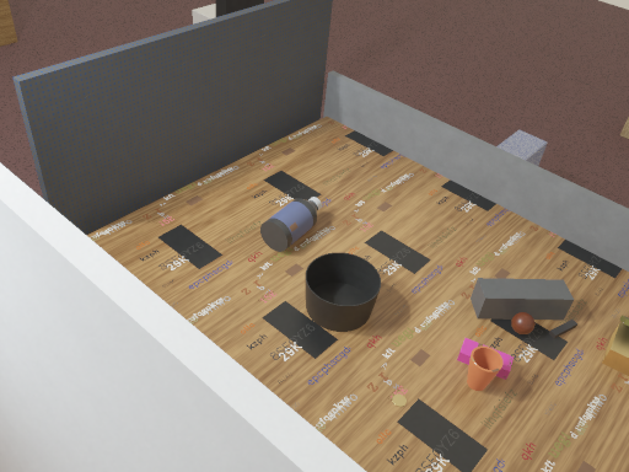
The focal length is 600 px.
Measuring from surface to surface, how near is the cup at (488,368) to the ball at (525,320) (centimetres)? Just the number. 12
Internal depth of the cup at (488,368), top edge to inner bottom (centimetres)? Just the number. 6
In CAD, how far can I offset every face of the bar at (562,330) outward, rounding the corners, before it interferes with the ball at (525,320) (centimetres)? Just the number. 3
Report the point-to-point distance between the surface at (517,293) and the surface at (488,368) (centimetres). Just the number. 17
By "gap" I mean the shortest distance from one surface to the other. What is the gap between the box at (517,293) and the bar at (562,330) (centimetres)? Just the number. 1
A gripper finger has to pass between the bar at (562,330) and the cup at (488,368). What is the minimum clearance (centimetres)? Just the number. 18
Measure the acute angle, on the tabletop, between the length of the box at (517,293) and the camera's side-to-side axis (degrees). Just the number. 4
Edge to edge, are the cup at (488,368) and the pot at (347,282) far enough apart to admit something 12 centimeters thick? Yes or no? Yes
